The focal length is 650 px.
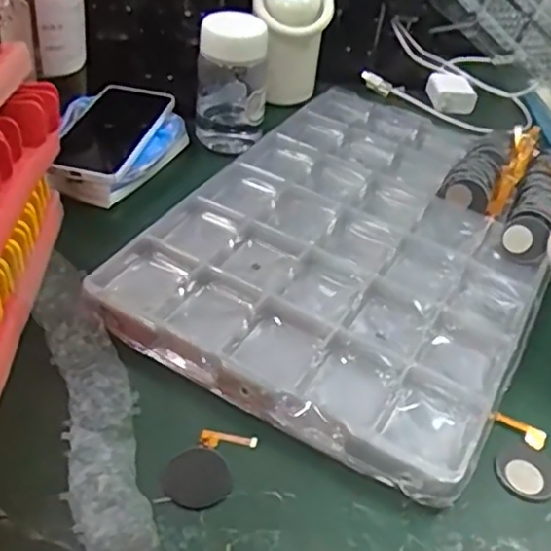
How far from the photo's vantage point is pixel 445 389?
18.45 inches

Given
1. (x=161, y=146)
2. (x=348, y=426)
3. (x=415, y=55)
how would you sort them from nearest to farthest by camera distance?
1. (x=348, y=426)
2. (x=161, y=146)
3. (x=415, y=55)

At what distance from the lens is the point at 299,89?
0.77 meters

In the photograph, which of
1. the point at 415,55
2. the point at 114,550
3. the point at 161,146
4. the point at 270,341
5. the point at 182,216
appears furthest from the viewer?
the point at 415,55

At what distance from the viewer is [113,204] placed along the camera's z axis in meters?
0.61

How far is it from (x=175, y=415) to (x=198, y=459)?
38 mm

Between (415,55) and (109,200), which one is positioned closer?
(109,200)

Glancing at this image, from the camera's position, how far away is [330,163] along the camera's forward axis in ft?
2.21

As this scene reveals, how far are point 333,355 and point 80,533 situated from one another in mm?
206

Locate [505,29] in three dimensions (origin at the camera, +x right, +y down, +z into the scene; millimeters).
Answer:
(244, -260, 691)

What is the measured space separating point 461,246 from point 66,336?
36.5cm

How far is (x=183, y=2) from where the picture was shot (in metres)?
0.76

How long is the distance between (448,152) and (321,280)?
0.30 m

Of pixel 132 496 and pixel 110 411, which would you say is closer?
pixel 132 496

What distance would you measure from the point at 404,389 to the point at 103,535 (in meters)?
0.22

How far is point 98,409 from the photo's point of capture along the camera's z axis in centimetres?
43.7

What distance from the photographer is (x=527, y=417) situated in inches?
18.63

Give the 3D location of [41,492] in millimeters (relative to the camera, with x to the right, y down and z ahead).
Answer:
(-142, 131, 392)

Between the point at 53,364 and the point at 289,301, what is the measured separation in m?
0.18

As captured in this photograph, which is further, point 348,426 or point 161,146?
point 161,146

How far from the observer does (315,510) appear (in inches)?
16.04

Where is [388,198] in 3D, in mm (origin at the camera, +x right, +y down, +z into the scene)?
(117, -80, 669)

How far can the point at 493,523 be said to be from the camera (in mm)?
412
